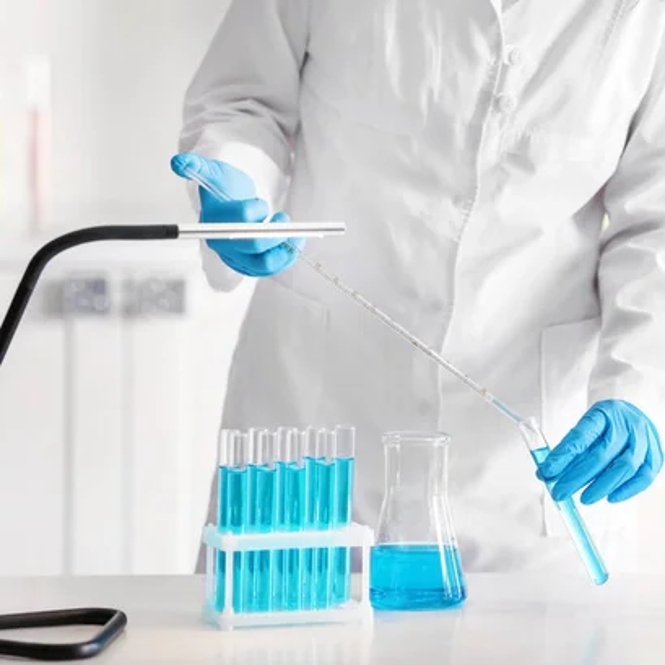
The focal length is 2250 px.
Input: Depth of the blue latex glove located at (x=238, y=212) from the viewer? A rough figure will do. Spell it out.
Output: six feet
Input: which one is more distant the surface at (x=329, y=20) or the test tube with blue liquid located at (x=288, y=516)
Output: the surface at (x=329, y=20)
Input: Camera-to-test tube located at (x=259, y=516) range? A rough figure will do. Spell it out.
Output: six feet
